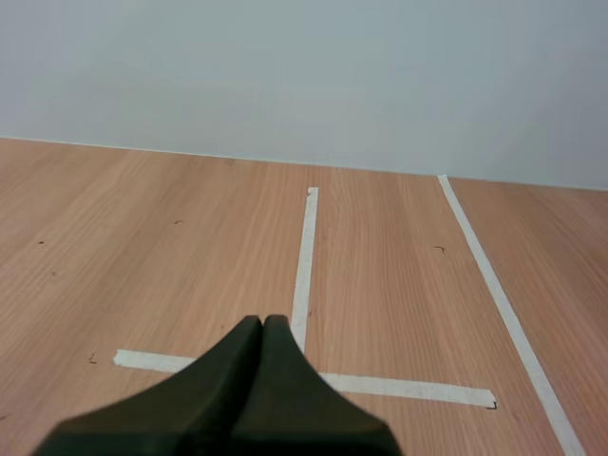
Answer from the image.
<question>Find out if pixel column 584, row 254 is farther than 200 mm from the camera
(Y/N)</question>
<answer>Y</answer>
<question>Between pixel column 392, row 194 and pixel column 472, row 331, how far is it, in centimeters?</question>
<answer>~19.7 cm</answer>
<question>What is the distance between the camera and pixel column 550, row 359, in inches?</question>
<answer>Around 10.2 in.</answer>
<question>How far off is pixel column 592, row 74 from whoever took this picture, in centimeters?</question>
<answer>Close to 39.3 cm.</answer>
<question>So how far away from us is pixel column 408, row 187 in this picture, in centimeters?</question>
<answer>Approximately 44.6 cm.</answer>
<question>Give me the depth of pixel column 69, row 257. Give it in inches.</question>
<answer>The depth is 12.2 in.</answer>
